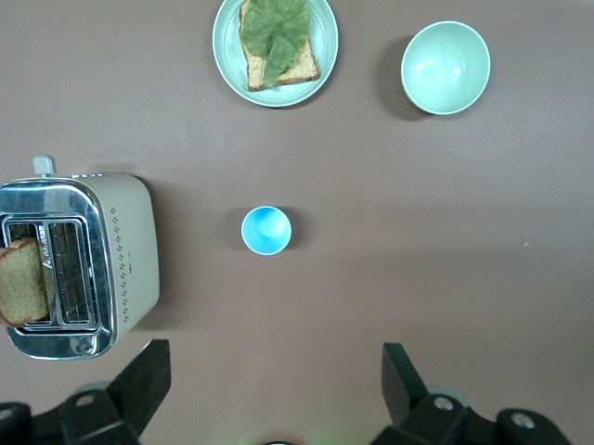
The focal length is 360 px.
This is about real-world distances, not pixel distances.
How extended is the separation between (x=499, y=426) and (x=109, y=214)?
49.8 centimetres

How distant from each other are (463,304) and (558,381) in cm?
25.0

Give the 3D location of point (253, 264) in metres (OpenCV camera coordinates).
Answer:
(-0.084, 0.069, 0.653)

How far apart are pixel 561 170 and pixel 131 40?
75.9 centimetres

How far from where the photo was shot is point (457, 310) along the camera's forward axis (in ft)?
2.174

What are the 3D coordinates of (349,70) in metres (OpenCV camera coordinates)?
(0.082, -0.258, 0.593)

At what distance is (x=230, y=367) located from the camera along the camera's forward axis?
2.258 feet

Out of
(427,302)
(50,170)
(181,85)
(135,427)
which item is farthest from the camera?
(427,302)

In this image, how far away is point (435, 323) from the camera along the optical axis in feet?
2.191

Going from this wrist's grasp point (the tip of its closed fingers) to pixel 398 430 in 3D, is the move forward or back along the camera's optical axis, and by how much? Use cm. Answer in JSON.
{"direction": "back", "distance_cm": 7.8}

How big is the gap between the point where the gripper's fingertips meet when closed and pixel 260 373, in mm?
573

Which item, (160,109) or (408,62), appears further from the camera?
(160,109)

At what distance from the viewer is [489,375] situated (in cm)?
68.5

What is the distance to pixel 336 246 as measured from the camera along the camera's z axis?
25.40 inches

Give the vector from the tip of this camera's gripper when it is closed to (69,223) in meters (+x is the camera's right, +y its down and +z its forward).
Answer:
(-0.294, -0.066, 0.306)

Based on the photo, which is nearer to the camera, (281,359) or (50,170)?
(50,170)

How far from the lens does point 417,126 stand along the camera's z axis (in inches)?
23.89

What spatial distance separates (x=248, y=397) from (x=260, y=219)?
356 millimetres

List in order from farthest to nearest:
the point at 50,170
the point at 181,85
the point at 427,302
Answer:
the point at 427,302 → the point at 181,85 → the point at 50,170

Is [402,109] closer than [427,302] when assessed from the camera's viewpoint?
Yes

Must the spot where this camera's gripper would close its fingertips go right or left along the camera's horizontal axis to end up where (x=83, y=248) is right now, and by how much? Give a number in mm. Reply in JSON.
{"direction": "left", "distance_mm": 275}

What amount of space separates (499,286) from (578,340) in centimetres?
19.1

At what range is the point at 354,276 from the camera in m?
0.654

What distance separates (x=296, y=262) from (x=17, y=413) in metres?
0.558

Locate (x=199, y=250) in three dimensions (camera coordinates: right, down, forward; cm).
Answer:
(-18.2, 4.4, 64.9)

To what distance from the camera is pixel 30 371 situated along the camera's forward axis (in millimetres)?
694

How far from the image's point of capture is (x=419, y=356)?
680mm
